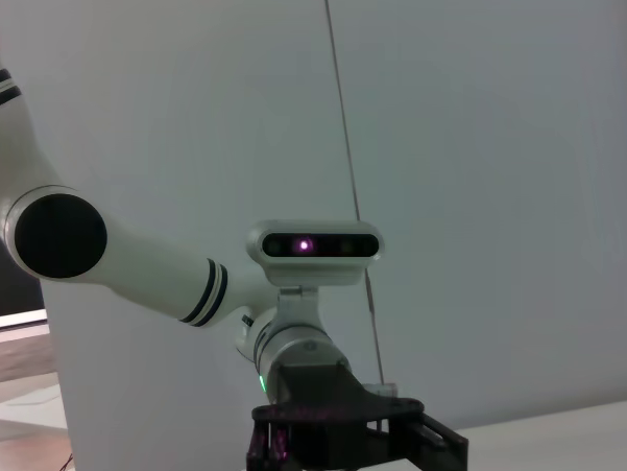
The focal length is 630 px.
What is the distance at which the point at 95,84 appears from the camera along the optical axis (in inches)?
27.35

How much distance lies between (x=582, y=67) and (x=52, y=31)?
0.592 metres

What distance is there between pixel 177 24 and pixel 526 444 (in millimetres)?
594

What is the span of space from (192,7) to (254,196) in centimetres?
21.5

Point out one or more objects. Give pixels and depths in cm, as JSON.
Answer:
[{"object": "pale wall panel", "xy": [477, 172], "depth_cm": 73.1}]

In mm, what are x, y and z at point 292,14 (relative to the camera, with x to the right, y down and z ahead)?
(-23, -245, 703)

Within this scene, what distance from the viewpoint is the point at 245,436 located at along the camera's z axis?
0.735 meters

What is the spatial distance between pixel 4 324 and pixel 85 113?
440.6 cm

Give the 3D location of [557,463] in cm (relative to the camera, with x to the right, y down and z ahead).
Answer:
(24.5, 22.8, 63.8)

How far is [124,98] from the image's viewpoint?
0.698 metres

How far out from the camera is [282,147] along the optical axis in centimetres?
71.2

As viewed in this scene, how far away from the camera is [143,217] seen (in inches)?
27.91

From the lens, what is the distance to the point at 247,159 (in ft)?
2.331

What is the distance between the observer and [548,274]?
2.449 feet

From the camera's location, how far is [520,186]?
0.736m
